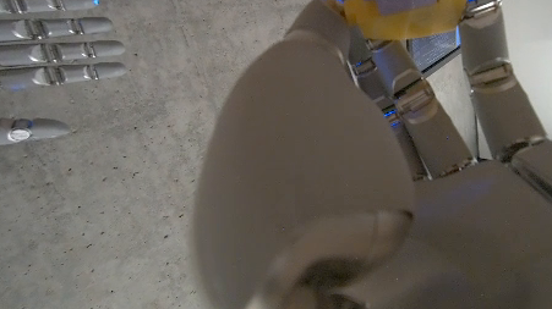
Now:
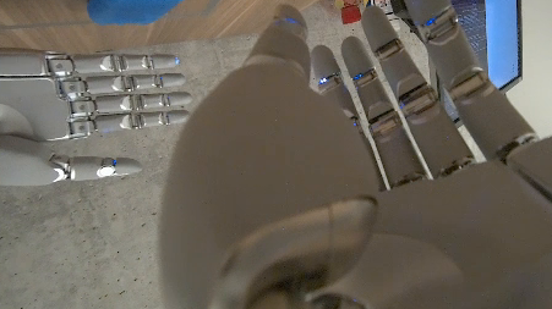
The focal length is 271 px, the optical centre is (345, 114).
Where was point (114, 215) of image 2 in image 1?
[69, 170]
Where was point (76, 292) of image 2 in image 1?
[37, 247]
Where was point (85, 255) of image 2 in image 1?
[41, 212]
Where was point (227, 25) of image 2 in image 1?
out of view
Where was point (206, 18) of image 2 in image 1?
out of view
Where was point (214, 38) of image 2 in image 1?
out of view
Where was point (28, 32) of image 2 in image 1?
out of view
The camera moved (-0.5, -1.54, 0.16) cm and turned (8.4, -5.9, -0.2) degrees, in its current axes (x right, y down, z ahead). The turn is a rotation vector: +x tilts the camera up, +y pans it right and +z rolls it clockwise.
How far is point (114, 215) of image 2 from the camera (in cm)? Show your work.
Match in image 1: (69, 170)
Lens distortion: small, but non-square pixels can throw off triangulation
Depth by eye: about 62.7 cm
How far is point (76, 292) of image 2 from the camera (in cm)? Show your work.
Match in image 1: (37, 247)
Lens distortion: small, but non-square pixels can throw off triangulation
Depth by eye: about 58.2 cm
